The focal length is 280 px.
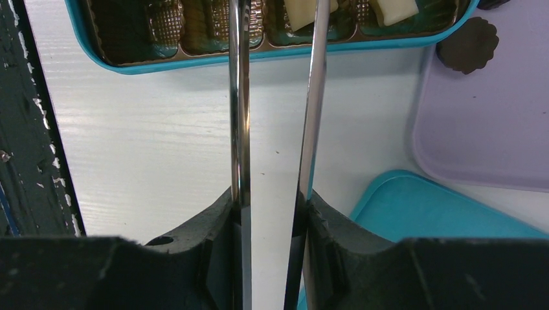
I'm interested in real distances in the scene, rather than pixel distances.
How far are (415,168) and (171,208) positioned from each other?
0.190 metres

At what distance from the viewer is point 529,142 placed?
0.598 feet

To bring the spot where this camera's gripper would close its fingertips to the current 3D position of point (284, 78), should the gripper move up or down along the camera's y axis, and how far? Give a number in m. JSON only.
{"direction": "up", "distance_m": 0.069}

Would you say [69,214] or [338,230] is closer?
[338,230]

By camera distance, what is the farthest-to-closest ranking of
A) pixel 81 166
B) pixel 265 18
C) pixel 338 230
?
pixel 81 166 > pixel 265 18 > pixel 338 230

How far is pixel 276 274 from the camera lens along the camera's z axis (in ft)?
0.796

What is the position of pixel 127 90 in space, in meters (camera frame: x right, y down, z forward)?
(-0.105, -0.047, 0.201)

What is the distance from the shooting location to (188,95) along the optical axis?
197 millimetres

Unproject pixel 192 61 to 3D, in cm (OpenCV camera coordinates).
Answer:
(-3.8, -4.5, 13.2)

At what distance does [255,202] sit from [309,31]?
129 millimetres

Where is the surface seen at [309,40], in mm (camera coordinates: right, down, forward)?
(22, -70, 168)

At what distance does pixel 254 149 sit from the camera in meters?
0.206

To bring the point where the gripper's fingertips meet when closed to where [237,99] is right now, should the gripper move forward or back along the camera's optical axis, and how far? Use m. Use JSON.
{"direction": "back", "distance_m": 0.051}

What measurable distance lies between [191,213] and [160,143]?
0.207ft

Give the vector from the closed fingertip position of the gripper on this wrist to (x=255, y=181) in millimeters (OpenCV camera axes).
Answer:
(-12, 3, 65)

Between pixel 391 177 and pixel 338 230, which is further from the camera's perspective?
pixel 391 177

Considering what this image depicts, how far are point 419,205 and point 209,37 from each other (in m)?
0.186

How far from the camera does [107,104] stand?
206 mm

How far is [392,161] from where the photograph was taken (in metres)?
0.198

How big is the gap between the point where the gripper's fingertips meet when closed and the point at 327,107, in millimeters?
75

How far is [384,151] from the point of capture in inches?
7.73

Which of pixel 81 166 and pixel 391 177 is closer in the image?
pixel 391 177

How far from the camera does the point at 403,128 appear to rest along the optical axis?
0.189 meters

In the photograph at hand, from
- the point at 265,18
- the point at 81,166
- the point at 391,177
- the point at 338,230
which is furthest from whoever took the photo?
the point at 81,166

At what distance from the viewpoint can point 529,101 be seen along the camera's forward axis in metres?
0.174

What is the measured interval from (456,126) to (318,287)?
0.520 feet

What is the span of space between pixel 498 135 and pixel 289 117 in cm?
13.9
